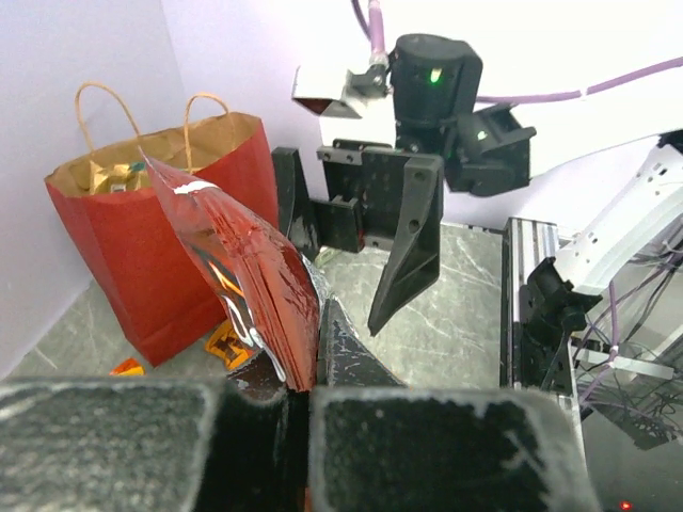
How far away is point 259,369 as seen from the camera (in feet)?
0.276

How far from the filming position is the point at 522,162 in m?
0.370

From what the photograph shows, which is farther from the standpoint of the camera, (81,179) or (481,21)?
(481,21)

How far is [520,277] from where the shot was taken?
755 millimetres

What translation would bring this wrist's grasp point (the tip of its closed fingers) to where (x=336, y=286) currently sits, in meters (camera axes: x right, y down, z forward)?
(-0.008, 0.030, 0.589)

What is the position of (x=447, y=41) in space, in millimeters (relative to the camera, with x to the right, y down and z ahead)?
(88, -179, 341)

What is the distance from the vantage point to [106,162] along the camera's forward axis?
0.618 meters

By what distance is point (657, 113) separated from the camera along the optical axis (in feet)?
1.191

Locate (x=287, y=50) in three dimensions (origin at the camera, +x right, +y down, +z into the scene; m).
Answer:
(-0.096, -0.376, 0.750)

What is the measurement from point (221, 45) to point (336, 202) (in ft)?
1.980

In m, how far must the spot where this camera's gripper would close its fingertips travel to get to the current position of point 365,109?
0.188

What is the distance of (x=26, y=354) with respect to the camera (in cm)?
63.6

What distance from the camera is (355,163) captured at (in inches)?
12.33

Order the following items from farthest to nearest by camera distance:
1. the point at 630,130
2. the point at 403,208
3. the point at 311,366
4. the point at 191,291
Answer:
the point at 191,291
the point at 630,130
the point at 403,208
the point at 311,366

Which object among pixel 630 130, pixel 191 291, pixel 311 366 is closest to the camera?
pixel 311 366

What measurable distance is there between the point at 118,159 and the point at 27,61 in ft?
0.524

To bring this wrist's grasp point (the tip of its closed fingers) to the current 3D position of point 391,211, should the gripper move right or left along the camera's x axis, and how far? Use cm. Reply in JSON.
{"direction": "right", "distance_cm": 3.7}

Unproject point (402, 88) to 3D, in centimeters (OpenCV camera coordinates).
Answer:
(4.9, -13.3, 32.5)

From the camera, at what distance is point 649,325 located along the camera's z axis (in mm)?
858

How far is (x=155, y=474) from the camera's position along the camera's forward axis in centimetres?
2.9

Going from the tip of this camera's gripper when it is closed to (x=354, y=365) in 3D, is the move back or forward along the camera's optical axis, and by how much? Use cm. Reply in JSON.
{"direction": "back", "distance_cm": 6.3}

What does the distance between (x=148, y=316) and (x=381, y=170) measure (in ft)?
1.326

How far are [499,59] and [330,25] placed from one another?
286 millimetres

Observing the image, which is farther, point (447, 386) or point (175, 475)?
point (447, 386)

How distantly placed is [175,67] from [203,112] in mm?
101

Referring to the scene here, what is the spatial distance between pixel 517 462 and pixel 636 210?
523 mm
